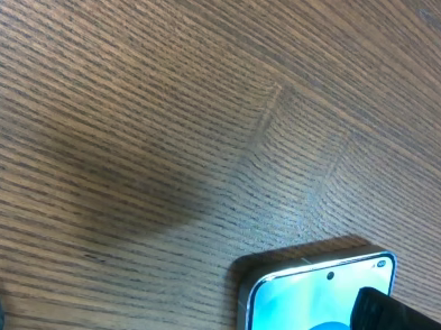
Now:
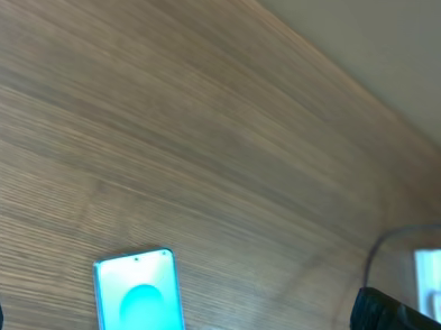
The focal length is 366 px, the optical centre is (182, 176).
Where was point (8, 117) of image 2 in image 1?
out of view
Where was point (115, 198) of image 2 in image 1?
[309, 132]
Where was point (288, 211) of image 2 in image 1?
out of view
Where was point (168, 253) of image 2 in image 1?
[388, 262]
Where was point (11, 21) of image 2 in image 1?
out of view
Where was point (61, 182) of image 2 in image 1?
[201, 80]
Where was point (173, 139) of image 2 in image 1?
out of view
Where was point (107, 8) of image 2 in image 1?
out of view
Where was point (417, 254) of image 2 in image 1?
out of view
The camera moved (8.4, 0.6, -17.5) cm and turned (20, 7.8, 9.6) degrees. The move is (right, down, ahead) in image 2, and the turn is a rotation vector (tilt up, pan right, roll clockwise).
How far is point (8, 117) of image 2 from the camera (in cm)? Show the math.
In image 1: out of view, so can't triangulate
Estimated depth ≈ 27.5 cm
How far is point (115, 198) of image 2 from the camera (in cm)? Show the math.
In image 1: (309, 132)
Lens distortion: small
Corrected for the turn = (309, 132) rotated by (-20, -7.8, -9.6) degrees = (258, 244)
Shift in x = 258 − 115 = 143 px
Pixels from centre = 258 − 182 = 76 px
Depth = (focal length × move right − pixels from centre × move ahead) ÷ shift = (366 × 8.4 − 76 × (-17.5)) ÷ 143 = (3074.4 − (-1330)) ÷ 143 = 4404.4 ÷ 143 = 30.8 cm
